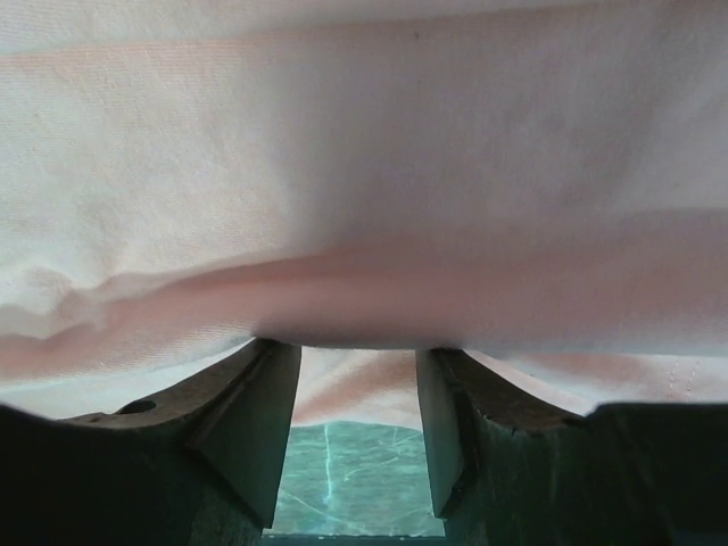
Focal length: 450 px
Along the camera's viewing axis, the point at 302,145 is 9.9 centimetres out.
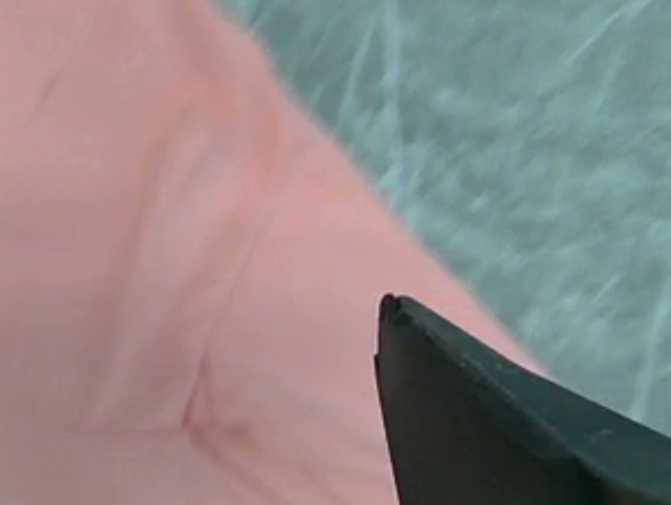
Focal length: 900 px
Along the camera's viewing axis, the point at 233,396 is 34.8 centimetres out.
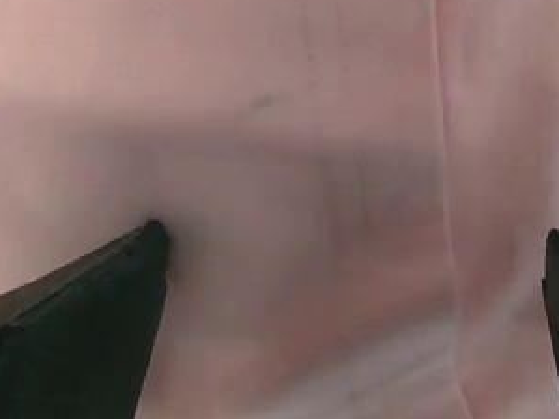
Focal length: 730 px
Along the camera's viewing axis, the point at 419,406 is 17.3 centimetres out.
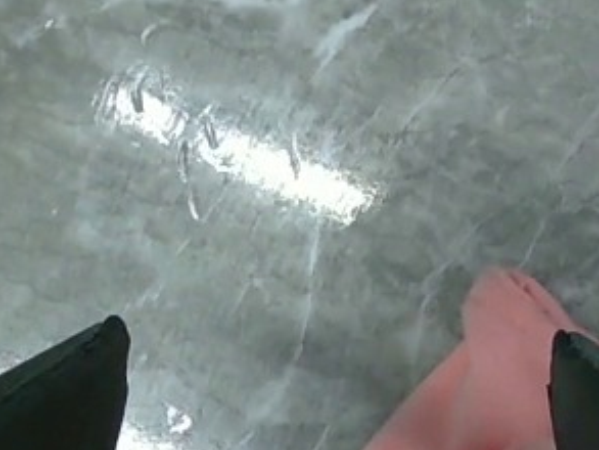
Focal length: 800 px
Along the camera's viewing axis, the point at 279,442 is 22.9 centimetres out.
